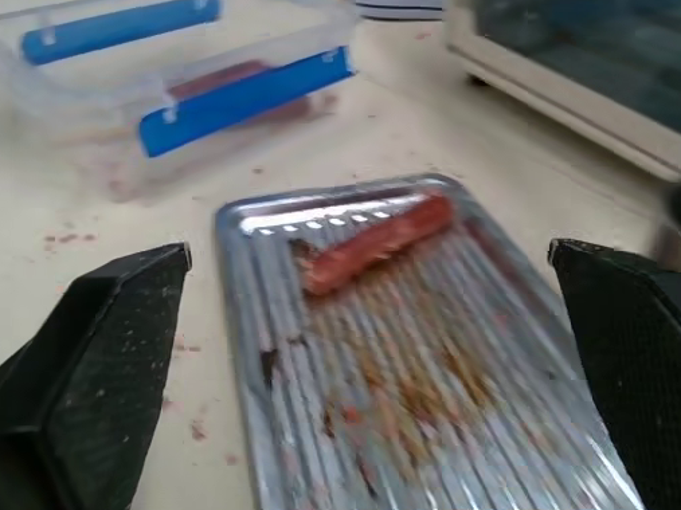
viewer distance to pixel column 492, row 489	0.180 meters
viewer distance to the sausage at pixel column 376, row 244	0.250 meters
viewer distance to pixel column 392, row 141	0.365 meters
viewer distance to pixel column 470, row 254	0.267 meters
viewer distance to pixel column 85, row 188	0.311 meters
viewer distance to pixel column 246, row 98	0.293 meters
